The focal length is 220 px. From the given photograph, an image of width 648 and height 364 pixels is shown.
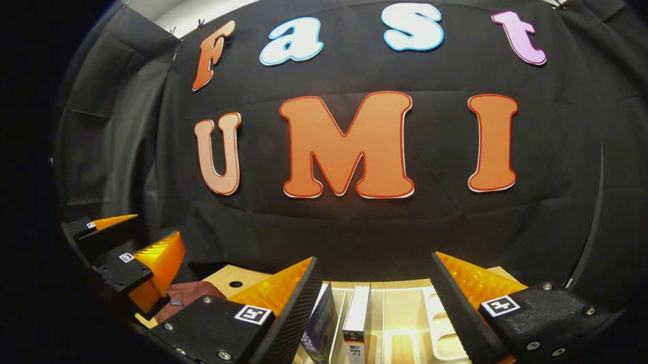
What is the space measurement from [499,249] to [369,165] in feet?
1.963

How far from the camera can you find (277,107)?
2.061ft

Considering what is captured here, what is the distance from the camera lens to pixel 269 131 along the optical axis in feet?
2.110

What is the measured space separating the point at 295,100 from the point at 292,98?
3.2cm

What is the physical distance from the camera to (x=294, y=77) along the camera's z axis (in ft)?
2.012

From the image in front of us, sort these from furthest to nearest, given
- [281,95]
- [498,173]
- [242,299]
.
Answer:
[281,95]
[498,173]
[242,299]

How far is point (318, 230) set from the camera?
661 mm

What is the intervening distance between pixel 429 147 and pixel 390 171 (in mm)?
129

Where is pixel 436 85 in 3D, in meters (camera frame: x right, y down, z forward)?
(0.301, -0.302, 0.486)

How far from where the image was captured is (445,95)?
478 mm

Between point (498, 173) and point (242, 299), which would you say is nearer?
point (242, 299)

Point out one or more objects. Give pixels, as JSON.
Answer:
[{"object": "white book", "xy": [357, 324]}, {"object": "maroon bag", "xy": [184, 296]}, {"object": "dark blue book", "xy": [321, 327]}, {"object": "white slotted bookshelf", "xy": [406, 327]}]

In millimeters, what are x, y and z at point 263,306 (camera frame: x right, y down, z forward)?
(-35, 74, 94)

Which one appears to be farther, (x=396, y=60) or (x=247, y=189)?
(x=247, y=189)

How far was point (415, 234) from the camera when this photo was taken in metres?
0.593

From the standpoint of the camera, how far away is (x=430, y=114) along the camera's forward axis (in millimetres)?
498

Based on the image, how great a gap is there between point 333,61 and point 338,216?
532 millimetres

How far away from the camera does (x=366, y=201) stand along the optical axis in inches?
23.40
